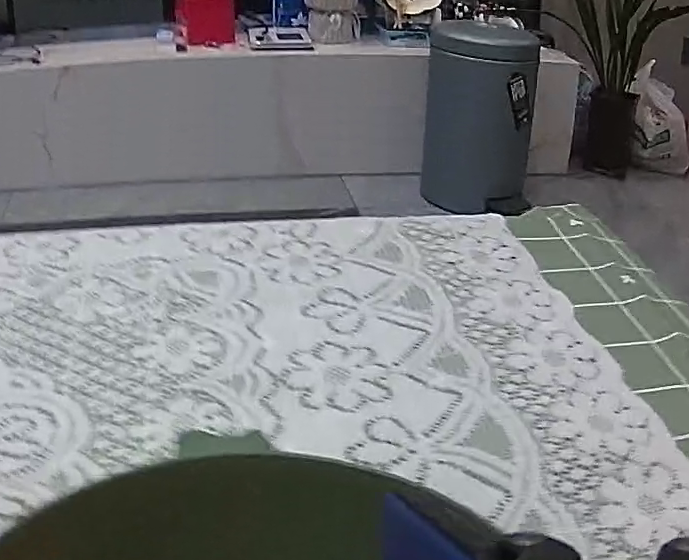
Seen from the camera, of the point at 674,525 and the point at 85,365 the further one is the point at 85,365.
In this image, the depth of the point at 195,140 is roughly 171.3 centimetres.
Between the point at 635,94 and the point at 333,470, the nearer to the camera turns out to be the point at 333,470.
Judging by eye, the point at 327,80 is 171.0 centimetres from the camera.
In this image, the depth of the point at 144,336 is roughly 45.0 centimetres.
The straight-line distance between the point at 635,94 and the point at 144,336 is 184.2 centimetres.
